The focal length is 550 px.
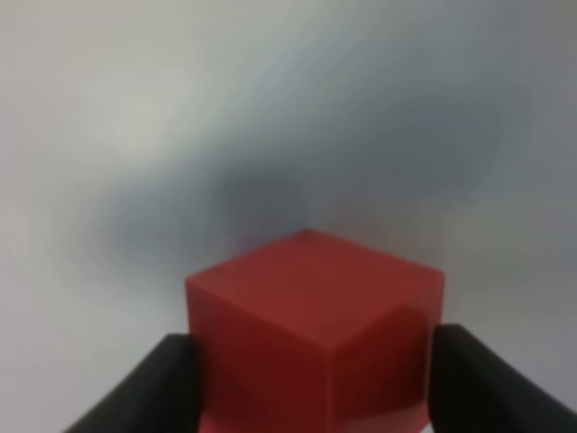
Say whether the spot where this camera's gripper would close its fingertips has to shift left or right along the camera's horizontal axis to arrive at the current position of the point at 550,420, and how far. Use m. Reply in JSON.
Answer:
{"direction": "right", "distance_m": 0.040}

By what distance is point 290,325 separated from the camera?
10.4 cm

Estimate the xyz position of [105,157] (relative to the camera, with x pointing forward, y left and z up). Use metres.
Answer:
(0.142, 0.048, 0.015)

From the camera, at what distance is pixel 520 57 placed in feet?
0.455

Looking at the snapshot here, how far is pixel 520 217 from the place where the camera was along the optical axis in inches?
6.02

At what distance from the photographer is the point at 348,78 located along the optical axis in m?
0.138

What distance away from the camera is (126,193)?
0.145 meters

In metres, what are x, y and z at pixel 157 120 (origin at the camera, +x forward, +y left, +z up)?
(0.139, 0.034, 0.025)

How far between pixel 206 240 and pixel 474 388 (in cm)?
7.8

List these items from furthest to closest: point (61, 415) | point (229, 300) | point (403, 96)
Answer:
point (403, 96), point (229, 300), point (61, 415)

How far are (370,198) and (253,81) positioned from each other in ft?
0.143

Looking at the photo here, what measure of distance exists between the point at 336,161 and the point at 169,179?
0.044m

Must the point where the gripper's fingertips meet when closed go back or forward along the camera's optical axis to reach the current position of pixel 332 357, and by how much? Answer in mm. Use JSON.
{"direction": "back", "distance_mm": 22}

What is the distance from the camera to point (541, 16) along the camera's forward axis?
13.6 cm

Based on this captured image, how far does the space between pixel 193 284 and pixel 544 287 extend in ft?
0.340

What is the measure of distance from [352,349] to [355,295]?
16mm

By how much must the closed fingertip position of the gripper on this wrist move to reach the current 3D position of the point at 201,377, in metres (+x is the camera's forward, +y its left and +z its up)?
(0.002, 0.022, -0.006)

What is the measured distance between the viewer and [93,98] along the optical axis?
13.7 cm

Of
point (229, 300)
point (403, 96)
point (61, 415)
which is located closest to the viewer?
point (61, 415)

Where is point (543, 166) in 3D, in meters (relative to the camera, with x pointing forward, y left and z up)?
(0.148, -0.068, 0.014)

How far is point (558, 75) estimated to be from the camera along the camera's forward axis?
0.461 feet

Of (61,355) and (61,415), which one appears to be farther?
(61,355)

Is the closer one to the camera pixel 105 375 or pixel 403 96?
pixel 105 375

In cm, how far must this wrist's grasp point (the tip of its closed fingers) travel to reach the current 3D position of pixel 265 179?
4.8

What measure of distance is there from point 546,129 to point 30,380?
0.528 feet

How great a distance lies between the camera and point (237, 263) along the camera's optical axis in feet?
0.424

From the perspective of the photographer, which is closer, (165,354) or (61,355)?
(165,354)
